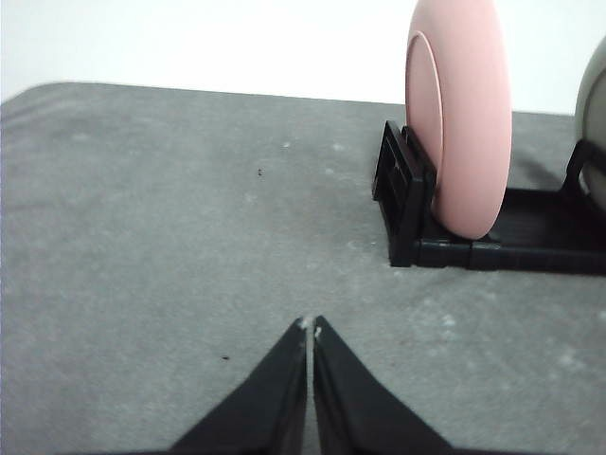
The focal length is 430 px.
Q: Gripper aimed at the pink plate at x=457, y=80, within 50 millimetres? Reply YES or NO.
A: NO
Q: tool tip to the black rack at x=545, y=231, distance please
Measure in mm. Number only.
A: 349
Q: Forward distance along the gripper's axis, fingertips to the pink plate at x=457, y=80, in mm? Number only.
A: 169
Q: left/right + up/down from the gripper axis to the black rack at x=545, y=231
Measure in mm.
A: right: 215, down: 71
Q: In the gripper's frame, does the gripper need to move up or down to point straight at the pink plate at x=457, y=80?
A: up
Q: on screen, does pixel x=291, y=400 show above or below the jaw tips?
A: below
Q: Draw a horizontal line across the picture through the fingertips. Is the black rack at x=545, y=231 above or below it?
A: above
